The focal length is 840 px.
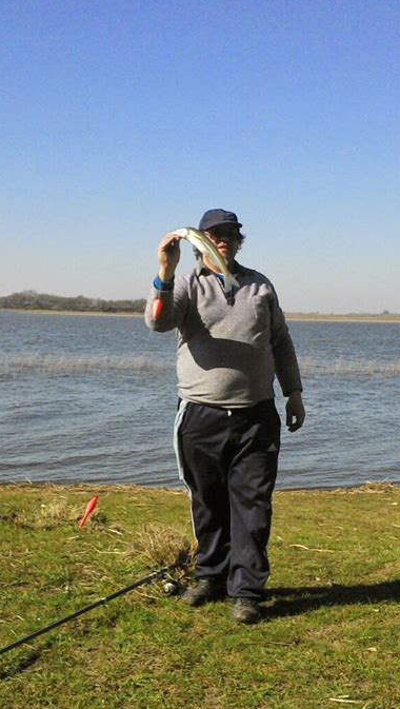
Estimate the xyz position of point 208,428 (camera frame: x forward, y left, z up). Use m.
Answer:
(5.04, -0.05, -0.45)

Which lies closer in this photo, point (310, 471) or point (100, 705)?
point (100, 705)

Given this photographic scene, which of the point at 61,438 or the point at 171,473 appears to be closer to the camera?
the point at 171,473

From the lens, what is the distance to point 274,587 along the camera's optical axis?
5.60 m

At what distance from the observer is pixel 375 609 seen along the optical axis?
16.9ft

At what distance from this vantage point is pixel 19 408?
22.0 metres

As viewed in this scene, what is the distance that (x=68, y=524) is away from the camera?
6783 millimetres

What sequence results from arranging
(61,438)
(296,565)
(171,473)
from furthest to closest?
(61,438) > (171,473) > (296,565)

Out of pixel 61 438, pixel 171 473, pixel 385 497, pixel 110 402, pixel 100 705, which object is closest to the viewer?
pixel 100 705

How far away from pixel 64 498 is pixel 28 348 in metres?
45.1

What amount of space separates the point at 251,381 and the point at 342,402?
21408 millimetres

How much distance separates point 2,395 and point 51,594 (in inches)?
813

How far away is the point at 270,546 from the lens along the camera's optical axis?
6.73m

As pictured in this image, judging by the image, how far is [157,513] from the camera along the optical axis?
26.9 ft

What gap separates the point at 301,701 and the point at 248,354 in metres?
2.00

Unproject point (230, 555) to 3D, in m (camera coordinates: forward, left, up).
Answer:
(5.16, -0.19, -1.25)

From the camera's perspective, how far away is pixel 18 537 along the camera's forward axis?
247 inches

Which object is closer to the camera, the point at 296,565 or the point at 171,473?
the point at 296,565

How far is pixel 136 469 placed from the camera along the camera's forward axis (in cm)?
1444

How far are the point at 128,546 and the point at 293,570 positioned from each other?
120 centimetres

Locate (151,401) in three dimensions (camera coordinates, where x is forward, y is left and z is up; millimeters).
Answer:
(25067, 1469, -1424)

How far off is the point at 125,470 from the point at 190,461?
938cm

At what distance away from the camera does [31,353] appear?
46003mm
